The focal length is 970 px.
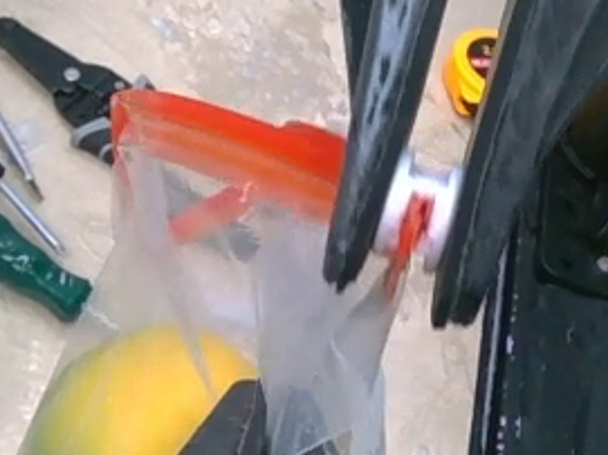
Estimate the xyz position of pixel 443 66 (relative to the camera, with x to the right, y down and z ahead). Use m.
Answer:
(0.084, -0.097, 0.586)

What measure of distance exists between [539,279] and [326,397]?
40.1cm

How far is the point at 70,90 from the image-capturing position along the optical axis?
1.572ft

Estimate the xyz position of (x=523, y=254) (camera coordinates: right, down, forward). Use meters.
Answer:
(0.118, 0.015, 0.519)

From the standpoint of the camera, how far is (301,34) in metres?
0.564

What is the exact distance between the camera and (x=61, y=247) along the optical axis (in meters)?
0.432

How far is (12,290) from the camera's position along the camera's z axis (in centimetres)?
42.0

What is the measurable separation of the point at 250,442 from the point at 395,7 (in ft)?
0.182

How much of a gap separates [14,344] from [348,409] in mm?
311

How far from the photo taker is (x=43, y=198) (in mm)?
451

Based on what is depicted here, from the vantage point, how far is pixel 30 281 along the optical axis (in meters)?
0.412

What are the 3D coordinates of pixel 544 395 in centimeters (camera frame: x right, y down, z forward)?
(11.8, 8.3, 47.3)

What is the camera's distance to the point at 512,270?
0.516 metres

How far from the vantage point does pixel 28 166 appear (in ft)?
1.487

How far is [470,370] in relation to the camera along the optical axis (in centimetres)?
47.5
